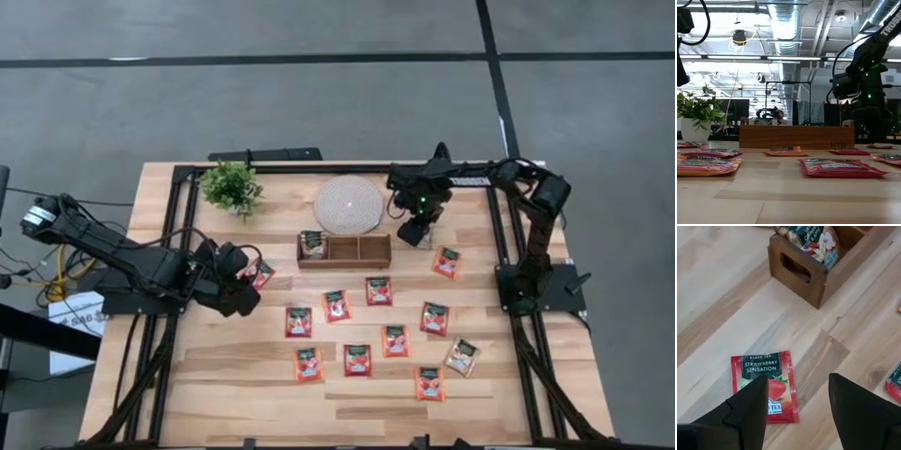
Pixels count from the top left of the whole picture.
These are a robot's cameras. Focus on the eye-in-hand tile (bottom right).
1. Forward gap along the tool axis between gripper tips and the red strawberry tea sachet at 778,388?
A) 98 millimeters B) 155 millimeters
A
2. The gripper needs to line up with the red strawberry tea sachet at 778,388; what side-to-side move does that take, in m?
0.013 meters left.
